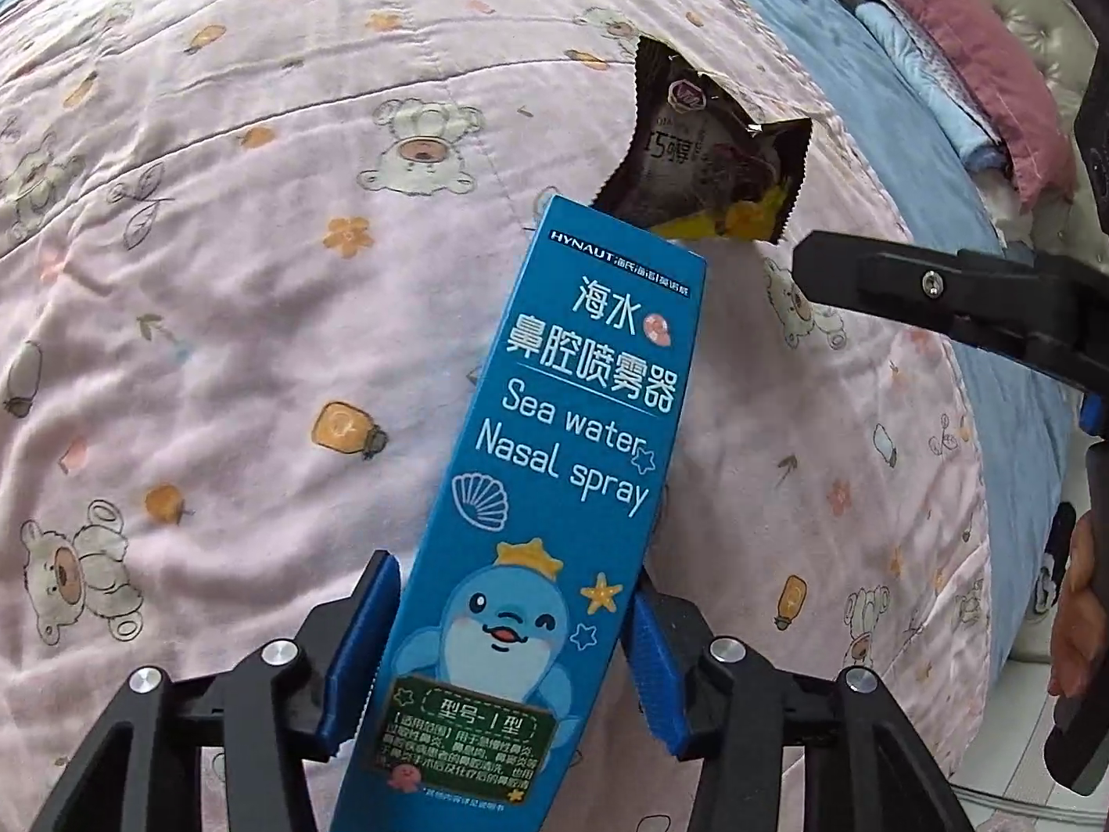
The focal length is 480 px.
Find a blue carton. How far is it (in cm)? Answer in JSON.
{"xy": [529, 561], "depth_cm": 9.5}
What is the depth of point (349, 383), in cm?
14.3
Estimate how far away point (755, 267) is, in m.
0.185
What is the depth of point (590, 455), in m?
0.102
